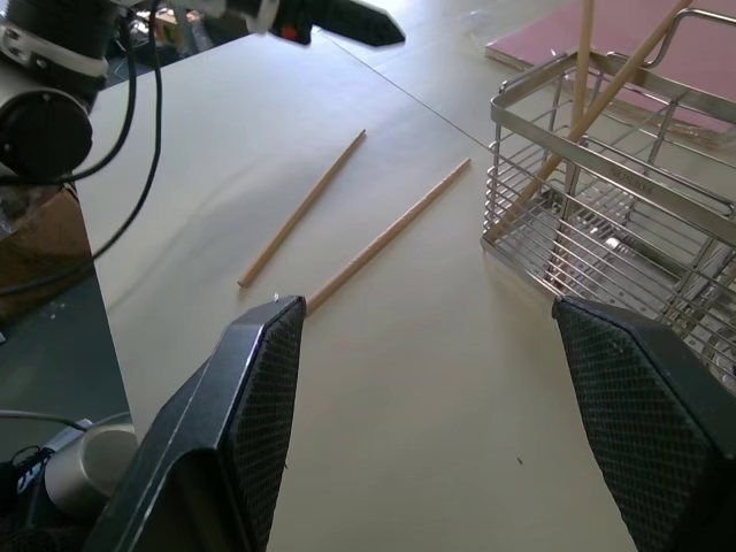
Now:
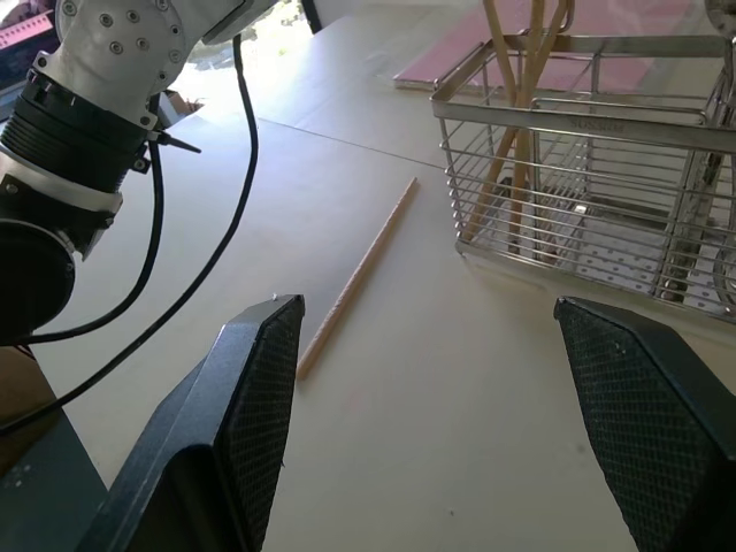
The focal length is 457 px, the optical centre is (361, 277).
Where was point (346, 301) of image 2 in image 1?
[363, 260]
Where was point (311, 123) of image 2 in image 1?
[390, 69]
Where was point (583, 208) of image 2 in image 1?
[614, 243]
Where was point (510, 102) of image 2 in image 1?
[570, 123]
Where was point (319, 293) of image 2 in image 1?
[341, 244]
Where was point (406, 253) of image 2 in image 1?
[433, 232]
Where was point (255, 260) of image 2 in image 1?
[295, 194]
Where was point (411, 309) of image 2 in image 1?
[418, 287]
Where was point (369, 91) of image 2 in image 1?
[459, 52]
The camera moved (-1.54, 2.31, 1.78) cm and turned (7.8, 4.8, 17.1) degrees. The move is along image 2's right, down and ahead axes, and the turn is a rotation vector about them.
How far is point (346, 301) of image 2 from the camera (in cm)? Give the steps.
In image 1: (363, 260)
Lens distortion: small
With the camera's turn undone = (363, 260) rotated by (-7.8, -4.8, -17.1) degrees = (329, 327)
Disparity in y = 327 - 301 = 26 px
Pixels from centre = 327 - 277 = 50 px
Depth = (focal length × move down - pixels from centre × move ahead) / disparity = (457 × 2.31 - 50 × 1.78) / 26 = (1055.67 - 89) / 26 = 966.67 / 26 = 37.2 cm
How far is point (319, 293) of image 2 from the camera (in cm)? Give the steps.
In image 1: (341, 244)
Lens distortion: small
With the camera's turn undone = (341, 244) rotated by (-7.8, -4.8, -17.1) degrees = (303, 319)
Disparity in y = 319 - 293 = 26 px
Pixels from centre = 319 - 277 = 42 px
Depth = (focal length × move down - pixels from centre × move ahead) / disparity = (457 × 2.31 - 42 × 1.78) / 26 = (1055.67 - 74.76) / 26 = 980.91 / 26 = 37.7 cm
